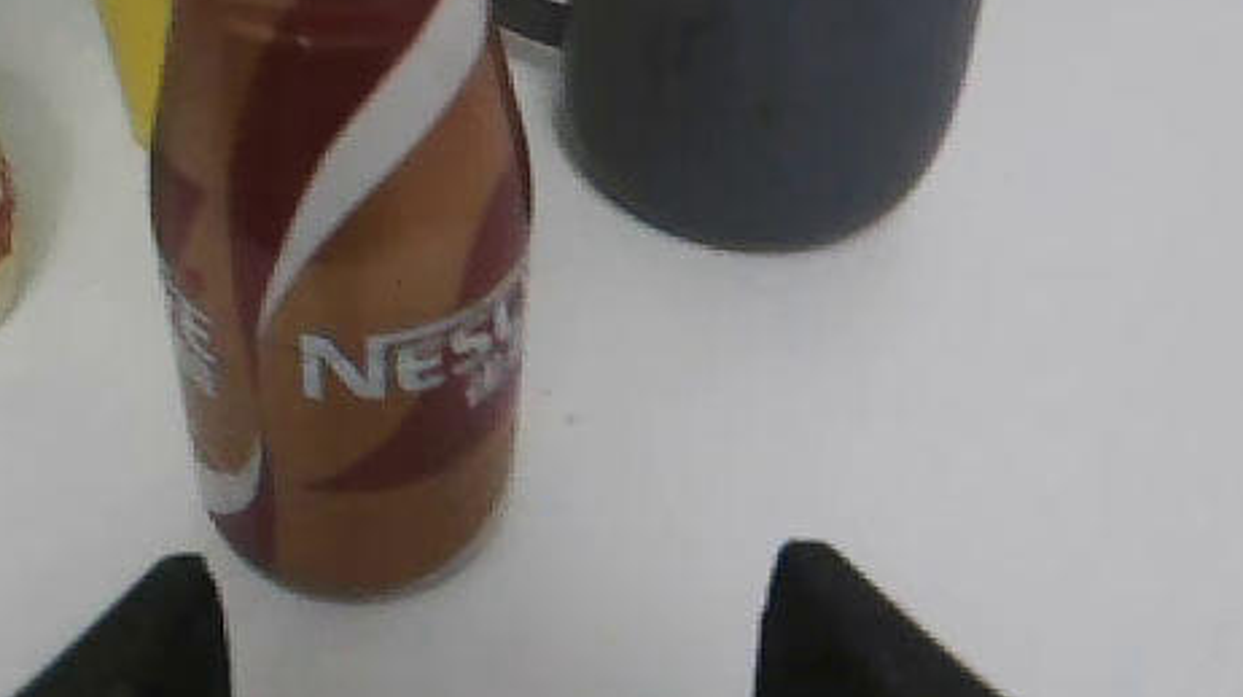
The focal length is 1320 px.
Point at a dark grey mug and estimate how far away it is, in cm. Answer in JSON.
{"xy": [778, 14], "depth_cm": 25.2}
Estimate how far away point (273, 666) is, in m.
0.21
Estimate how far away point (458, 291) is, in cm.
18.1
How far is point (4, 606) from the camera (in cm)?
22.0
